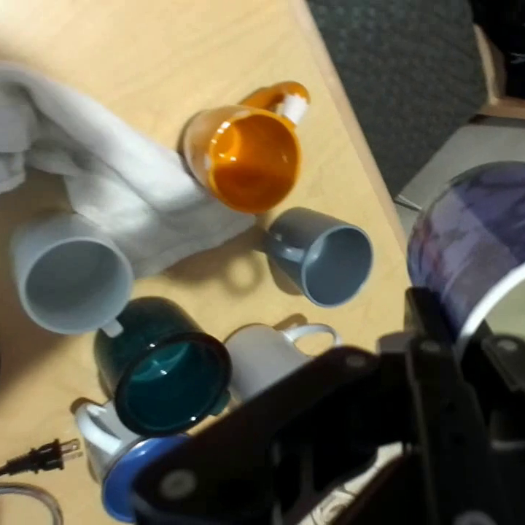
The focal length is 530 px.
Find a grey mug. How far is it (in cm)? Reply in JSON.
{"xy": [335, 263], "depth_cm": 60.2}
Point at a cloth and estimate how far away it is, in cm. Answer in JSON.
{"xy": [109, 183], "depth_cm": 44.5}
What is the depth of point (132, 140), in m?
0.434
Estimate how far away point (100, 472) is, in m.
0.528
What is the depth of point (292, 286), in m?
0.650
